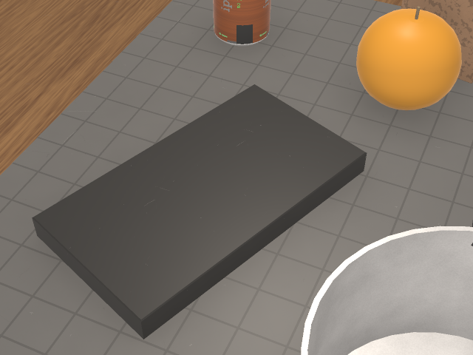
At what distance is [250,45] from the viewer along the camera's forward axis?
0.678 meters

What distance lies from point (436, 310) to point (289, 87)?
26.3 cm

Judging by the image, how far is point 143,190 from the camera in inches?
20.23

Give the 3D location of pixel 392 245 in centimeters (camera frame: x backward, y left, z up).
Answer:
(-38.6, -8.3, -3.6)

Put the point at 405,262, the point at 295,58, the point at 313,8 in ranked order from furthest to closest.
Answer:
the point at 313,8 > the point at 295,58 > the point at 405,262

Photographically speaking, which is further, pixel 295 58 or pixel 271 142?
pixel 295 58

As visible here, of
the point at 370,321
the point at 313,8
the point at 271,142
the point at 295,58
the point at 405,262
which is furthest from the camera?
the point at 313,8

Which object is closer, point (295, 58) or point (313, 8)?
point (295, 58)

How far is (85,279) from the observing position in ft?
1.561

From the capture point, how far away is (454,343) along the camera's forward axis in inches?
17.44

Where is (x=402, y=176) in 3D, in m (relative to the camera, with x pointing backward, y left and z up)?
(-0.553, -0.126, 0.001)

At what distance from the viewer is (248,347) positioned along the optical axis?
0.446m

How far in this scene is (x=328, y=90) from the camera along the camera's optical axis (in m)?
0.629

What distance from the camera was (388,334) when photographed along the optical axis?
445 mm

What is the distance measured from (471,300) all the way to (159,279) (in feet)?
0.617

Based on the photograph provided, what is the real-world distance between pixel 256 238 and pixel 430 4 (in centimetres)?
27.0

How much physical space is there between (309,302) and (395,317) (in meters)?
0.059

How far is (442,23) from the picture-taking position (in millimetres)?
572

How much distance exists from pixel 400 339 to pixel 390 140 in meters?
0.189

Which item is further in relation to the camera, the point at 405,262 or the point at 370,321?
the point at 370,321

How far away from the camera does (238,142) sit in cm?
55.0

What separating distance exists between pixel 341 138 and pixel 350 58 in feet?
0.452

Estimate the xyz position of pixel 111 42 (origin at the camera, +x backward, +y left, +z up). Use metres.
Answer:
(-2.086, 0.356, 0.385)
